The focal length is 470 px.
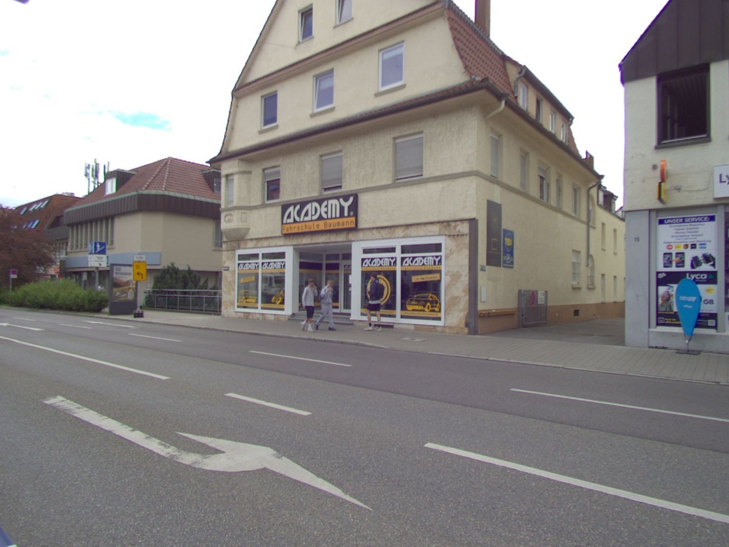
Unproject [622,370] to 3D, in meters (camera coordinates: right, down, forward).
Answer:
(4.80, 1.76, 9.01)

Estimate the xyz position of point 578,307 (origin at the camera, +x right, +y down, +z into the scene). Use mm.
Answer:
(10139, 1546, 22814)

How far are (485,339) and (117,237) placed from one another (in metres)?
31.9

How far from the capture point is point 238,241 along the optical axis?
68.6ft

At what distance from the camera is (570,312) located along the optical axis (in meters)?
21.6

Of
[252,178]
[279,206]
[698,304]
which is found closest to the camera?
[698,304]

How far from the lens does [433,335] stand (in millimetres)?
14399

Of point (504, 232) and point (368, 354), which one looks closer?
point (368, 354)

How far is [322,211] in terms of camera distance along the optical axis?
691 inches

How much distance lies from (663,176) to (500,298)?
5794 millimetres

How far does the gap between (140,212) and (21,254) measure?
12.3 metres

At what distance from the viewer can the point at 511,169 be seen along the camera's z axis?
53.3 feet

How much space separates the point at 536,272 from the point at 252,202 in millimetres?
12055

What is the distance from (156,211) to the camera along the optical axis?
3299cm

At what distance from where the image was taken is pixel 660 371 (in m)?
8.91

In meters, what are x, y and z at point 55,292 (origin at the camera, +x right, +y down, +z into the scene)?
(-19.19, 1.16, 28.18)

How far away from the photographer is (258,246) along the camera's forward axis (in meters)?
20.0

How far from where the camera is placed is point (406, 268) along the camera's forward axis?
50.7 ft

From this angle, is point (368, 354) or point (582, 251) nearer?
point (368, 354)

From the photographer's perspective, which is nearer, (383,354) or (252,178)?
(383,354)

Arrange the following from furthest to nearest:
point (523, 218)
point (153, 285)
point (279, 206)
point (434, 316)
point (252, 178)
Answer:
1. point (153, 285)
2. point (252, 178)
3. point (279, 206)
4. point (523, 218)
5. point (434, 316)

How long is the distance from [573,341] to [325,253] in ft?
35.1

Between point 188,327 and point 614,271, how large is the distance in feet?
81.9
